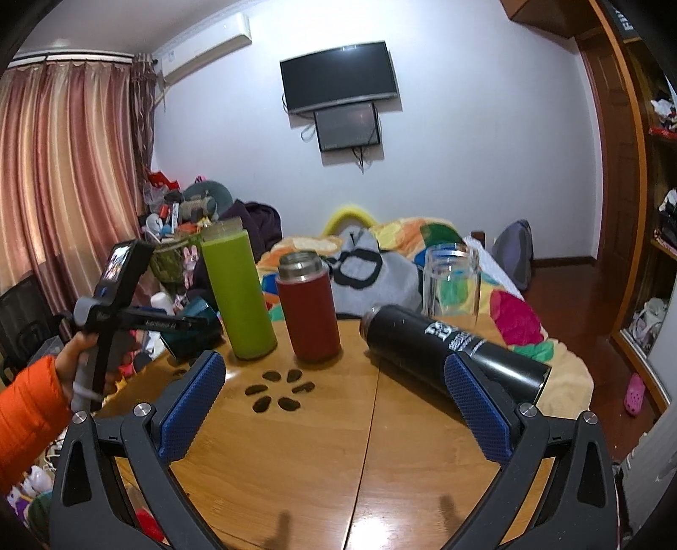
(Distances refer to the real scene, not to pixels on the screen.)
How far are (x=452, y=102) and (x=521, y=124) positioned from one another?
548 millimetres

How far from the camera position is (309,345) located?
0.30 metres

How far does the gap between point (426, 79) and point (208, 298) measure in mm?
1817

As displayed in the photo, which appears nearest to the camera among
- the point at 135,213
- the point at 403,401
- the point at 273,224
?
the point at 403,401

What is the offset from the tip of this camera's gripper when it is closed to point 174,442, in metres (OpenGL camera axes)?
(-0.053, -0.017, 0.067)

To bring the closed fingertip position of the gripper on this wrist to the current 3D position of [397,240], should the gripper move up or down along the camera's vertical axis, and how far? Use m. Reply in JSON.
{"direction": "up", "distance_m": 0.187}

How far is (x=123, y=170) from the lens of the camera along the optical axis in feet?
4.79

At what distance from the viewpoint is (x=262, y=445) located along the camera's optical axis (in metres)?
0.20

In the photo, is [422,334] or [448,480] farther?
[422,334]

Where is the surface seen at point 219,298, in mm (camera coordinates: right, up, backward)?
(-142, -22, -310)

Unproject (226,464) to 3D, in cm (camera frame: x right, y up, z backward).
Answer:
(-9.3, -16.2, -17.5)

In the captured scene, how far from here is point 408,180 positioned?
64.02 inches

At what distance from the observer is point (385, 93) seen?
1.34m

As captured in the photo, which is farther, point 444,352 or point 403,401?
point 403,401

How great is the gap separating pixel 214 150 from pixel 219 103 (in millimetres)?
405

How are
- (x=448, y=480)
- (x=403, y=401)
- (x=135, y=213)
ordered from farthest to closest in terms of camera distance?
(x=135, y=213) → (x=403, y=401) → (x=448, y=480)

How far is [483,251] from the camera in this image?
989 mm

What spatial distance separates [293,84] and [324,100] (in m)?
0.27

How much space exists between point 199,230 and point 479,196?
198.5cm

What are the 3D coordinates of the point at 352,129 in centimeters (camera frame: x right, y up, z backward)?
(13.0, 97.9, -149.1)

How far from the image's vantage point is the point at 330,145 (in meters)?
1.56

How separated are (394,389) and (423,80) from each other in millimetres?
1868

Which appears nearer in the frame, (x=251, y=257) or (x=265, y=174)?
(x=251, y=257)

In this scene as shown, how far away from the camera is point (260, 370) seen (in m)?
0.31

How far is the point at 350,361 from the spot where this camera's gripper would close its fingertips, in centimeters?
18.6

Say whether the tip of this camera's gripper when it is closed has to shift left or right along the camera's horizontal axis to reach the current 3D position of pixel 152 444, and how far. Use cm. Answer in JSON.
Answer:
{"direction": "left", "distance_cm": 5.3}

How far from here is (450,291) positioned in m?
0.26
